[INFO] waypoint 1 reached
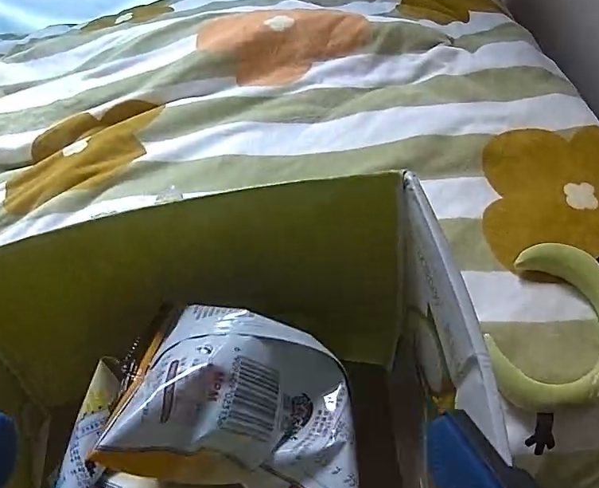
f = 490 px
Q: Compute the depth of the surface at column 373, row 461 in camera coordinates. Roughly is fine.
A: Approximately 239 millimetres.
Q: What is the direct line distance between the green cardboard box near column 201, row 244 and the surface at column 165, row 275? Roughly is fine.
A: My estimate is 27 millimetres.
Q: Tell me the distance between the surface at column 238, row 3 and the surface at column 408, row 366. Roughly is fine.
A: My estimate is 950 millimetres.
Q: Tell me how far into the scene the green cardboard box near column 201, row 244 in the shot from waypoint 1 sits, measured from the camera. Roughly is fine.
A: Approximately 219 millimetres.
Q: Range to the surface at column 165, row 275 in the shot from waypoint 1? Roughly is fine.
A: 229 millimetres or so.
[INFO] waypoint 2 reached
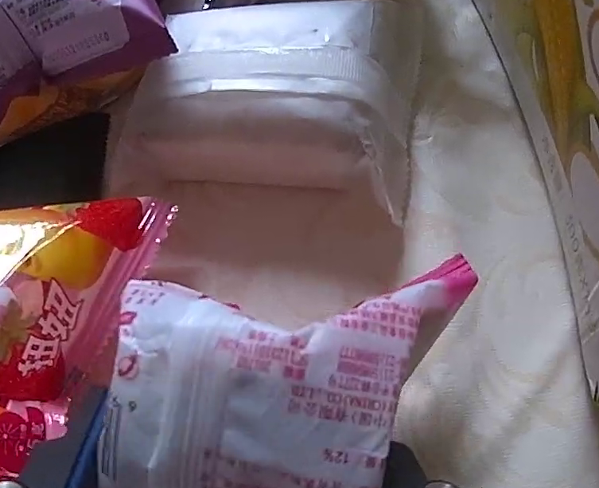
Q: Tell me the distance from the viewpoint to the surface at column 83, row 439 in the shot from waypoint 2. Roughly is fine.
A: The camera is 82 millimetres from the surface at column 83, row 439 in the shot from waypoint 2.
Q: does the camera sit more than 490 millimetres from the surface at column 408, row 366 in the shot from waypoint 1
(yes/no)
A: no
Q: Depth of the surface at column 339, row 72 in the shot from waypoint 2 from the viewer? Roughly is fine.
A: Roughly 138 millimetres from the viewpoint.
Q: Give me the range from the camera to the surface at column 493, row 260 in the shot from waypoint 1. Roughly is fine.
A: About 534 millimetres.
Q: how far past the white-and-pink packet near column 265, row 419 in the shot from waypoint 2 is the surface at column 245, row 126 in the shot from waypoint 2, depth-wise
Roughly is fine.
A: The surface at column 245, row 126 in the shot from waypoint 2 sits 59 millimetres further back.
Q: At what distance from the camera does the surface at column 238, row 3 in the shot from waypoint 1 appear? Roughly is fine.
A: It's roughly 963 millimetres from the lens.
